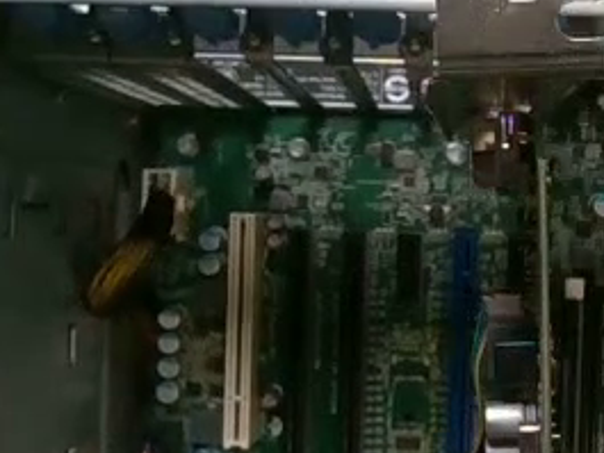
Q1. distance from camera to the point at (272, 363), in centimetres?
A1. 34.3 cm

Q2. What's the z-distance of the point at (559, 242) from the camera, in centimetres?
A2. 32.7 cm

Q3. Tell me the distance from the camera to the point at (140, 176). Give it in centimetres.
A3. 35.0 cm

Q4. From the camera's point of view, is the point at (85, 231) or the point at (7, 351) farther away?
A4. the point at (85, 231)

